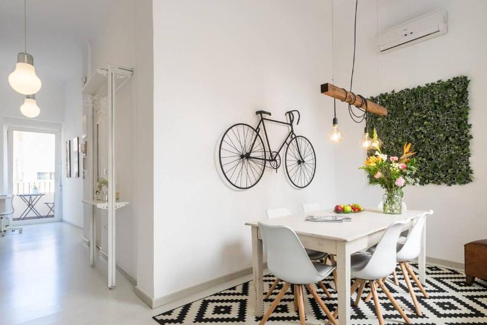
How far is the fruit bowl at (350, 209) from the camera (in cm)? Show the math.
Opposite edges: (333, 209), (363, 207)
Physical size ≈ 32.6 cm
Size in pixels = √((363 - 333)² + (209 - 207)²) = 30 px
Focal length ≈ 280 px
Distance = focal length · physical size / size in pixels = 280 · 32.6 / 30 = 304.3 cm
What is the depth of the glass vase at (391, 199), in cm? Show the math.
Opposite edges: (393, 189), (393, 214)
Physical size ≈ 26.1 cm
Size in pixels = 214 - 189 = 25 px
Distance = focal length · physical size / size in pixels = 280 · 26.1 / 25 = 292.3 cm
